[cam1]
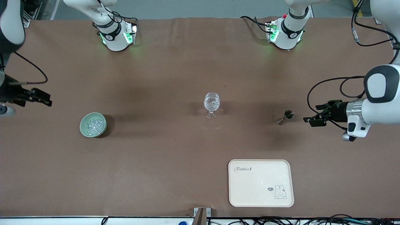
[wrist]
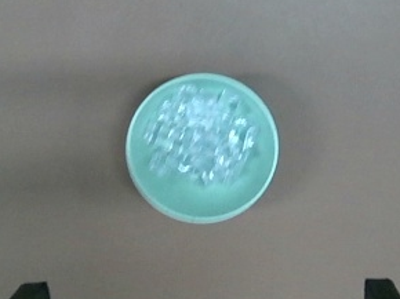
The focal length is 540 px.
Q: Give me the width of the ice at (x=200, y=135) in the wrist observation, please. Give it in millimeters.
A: 99 mm.
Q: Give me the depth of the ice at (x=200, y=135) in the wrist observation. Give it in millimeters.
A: 499 mm.
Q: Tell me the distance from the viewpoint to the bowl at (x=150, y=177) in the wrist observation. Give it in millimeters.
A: 493 mm.
